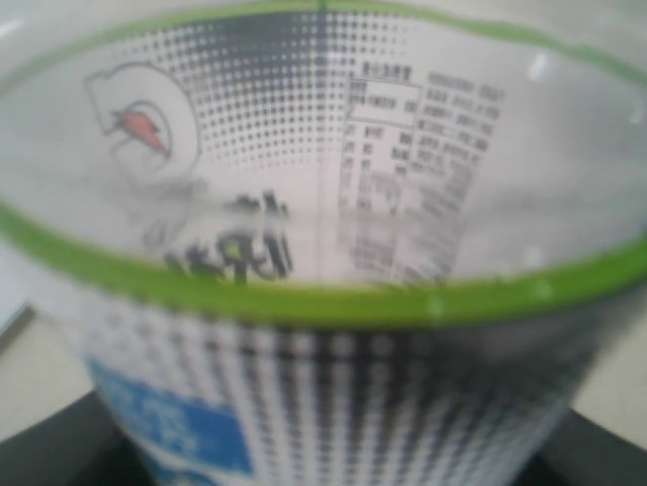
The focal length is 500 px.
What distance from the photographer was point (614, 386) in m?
0.173

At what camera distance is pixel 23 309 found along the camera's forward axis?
0.230m

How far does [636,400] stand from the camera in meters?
0.168

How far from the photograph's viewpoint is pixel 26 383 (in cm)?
19.6

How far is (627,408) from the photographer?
16.6 cm

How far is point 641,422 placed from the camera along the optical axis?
161mm
